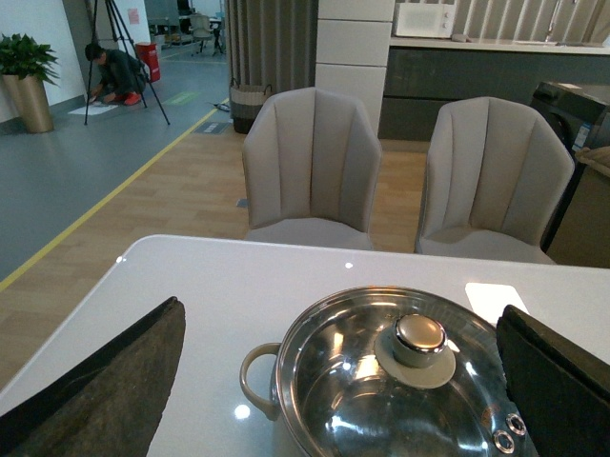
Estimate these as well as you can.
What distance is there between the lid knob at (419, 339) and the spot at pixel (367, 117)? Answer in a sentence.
Measured in 3D, the distance from the lid knob at (419, 339) to the spot at pixel (367, 117) is 1.097 meters.
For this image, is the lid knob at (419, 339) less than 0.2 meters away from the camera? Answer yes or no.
no
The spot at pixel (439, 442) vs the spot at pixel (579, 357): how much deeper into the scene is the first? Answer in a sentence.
With the spot at pixel (579, 357) set to zero depth, the spot at pixel (439, 442) sits at 0.321 meters.
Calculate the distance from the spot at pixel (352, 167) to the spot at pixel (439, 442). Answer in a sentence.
The vector from the spot at pixel (352, 167) to the spot at pixel (439, 442) has a length of 1.049 meters.
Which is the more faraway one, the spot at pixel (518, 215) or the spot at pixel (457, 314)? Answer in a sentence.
From the camera's viewpoint, the farther of the spot at pixel (518, 215) and the spot at pixel (457, 314) is the spot at pixel (518, 215).
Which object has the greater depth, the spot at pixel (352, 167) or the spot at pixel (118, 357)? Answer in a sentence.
Between the spot at pixel (352, 167) and the spot at pixel (118, 357), the one lying at greater depth is the spot at pixel (352, 167).
